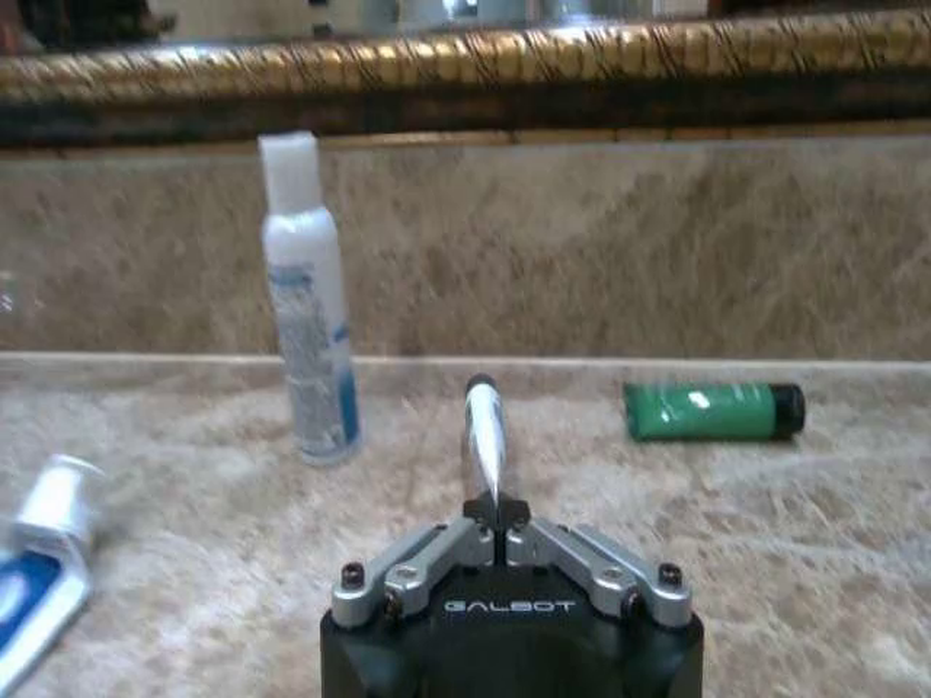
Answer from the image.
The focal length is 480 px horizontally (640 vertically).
(1) the tiny white bottle how wide
(Unit: millimetres) Roughly is fine. Format: JSON
Solution: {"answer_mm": 37}
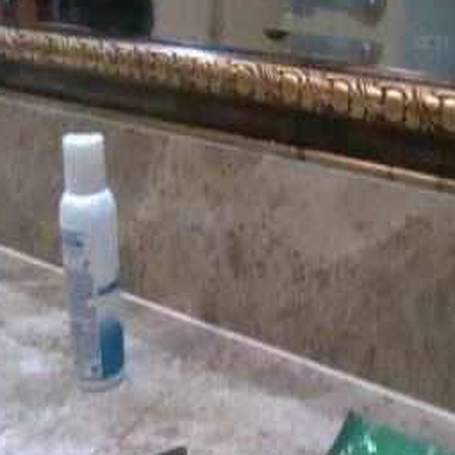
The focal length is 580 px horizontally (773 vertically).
(2) the bottle how wide
(Unit: millimetres) Roughly is fine. Format: JSON
Solution: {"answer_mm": 37}
